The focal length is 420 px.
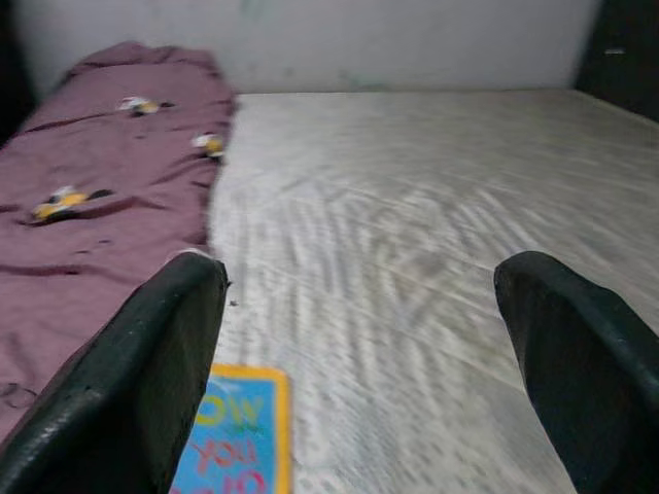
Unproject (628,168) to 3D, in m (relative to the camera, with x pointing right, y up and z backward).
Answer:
(0.662, 0.165, -0.928)

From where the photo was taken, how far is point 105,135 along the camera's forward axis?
92.5 cm

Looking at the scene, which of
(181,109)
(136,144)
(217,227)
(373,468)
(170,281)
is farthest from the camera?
(181,109)

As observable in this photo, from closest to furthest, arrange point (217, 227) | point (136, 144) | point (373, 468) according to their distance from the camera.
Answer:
point (373, 468) → point (217, 227) → point (136, 144)

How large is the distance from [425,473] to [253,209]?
501mm

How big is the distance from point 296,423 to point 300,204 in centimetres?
42.5

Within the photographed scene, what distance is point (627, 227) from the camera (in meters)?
0.716

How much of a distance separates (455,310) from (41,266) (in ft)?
1.776

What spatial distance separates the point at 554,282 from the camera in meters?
0.081

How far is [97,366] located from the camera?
0.191 feet

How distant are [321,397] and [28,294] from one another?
1.251 ft

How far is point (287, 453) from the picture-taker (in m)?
0.375

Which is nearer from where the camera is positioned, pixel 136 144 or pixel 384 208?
pixel 384 208

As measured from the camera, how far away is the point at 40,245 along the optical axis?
595mm

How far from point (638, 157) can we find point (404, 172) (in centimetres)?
57.9

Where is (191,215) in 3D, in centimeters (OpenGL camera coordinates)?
(-21.7, 4.3, -66.0)

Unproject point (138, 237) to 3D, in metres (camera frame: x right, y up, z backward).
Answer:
(-0.277, 0.008, -0.609)

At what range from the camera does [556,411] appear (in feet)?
0.261

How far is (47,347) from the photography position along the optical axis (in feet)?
1.392

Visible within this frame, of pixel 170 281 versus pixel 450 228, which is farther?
pixel 450 228

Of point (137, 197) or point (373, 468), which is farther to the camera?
point (137, 197)

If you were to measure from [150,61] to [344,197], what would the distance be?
816 millimetres

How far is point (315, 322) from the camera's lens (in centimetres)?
51.3
